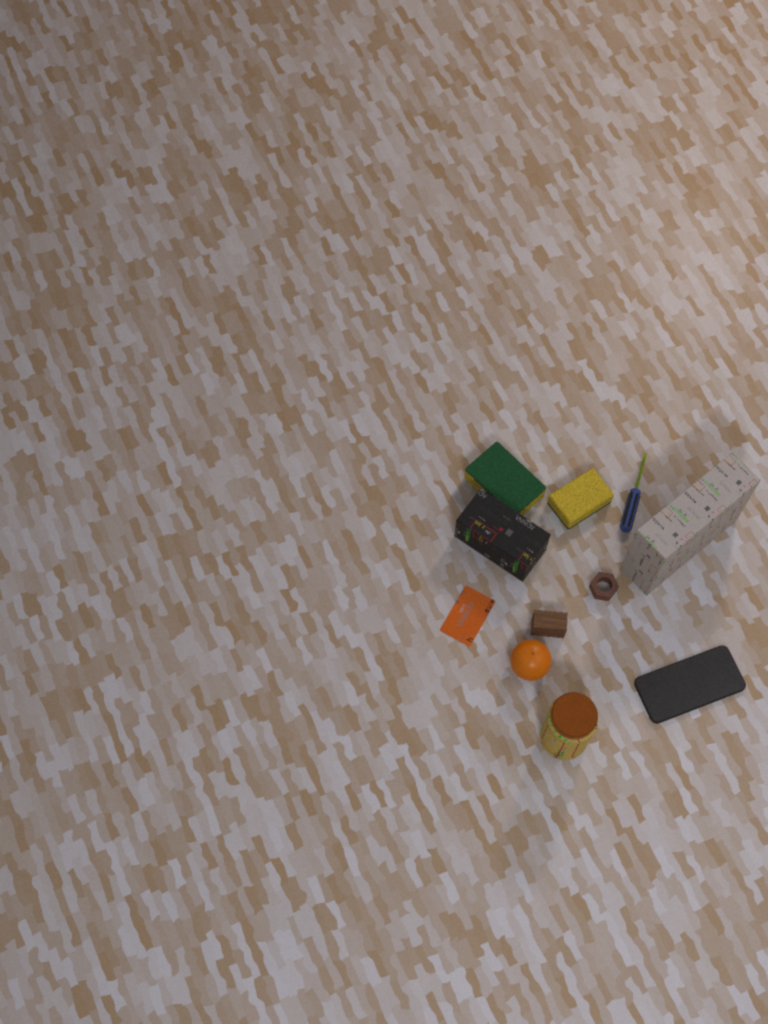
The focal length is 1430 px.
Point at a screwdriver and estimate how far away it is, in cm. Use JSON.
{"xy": [632, 504], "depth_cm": 226.7}
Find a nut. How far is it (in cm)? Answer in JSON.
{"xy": [606, 579], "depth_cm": 222.4}
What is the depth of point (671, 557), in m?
2.107
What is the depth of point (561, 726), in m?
2.010
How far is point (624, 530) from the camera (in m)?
2.257
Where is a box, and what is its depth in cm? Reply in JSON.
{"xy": [501, 534], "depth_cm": 219.0}
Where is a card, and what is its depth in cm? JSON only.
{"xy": [467, 615], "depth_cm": 221.0}
